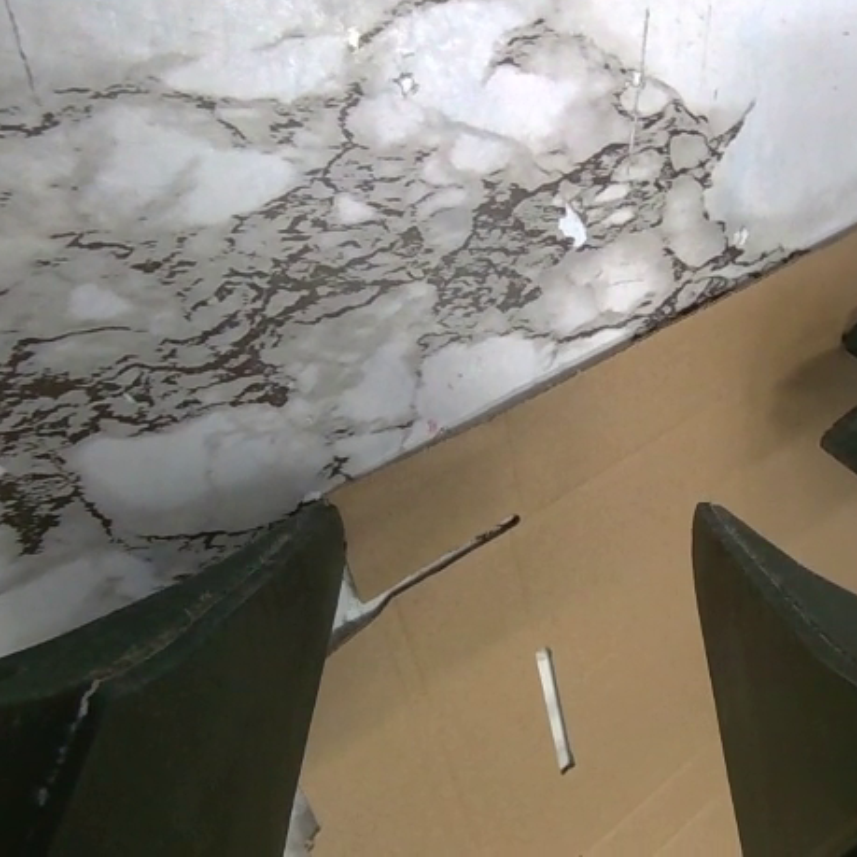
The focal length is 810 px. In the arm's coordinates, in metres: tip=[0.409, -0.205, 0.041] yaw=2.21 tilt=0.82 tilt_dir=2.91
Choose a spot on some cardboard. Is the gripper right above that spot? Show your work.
Cardboard: pixel (686, 426)
Going straight down, the gripper lands at: (443, 477)
Offset right in the picture ≈ 0.073 m
Offset up in the picture ≈ -0.007 m, ignoring height (the point only appears above the landing spot because of the viewpoint)
Picture right, in the arm's axes = (cos(yaw), sin(yaw)) = (cos(2.21), sin(2.21)) = (-0.597, 0.803)
Picture up, in the arm's axes = (-sin(yaw), cos(yaw)) = (-0.803, -0.597)
Move = offset right × picture right + offset up × picture up = 0.073 × (-0.597, 0.803) + (-0.007) × (-0.803, -0.597) = (-0.038, 0.063) m
Goal = tip + move = (0.409, -0.205) + (-0.038, 0.063) = (0.371, -0.142) m
Length of the move = √((-0.038)² + 0.063²) = 0.074 m
Lined up (within 0.02 m)? 0.074 ≥ 0.02, so no
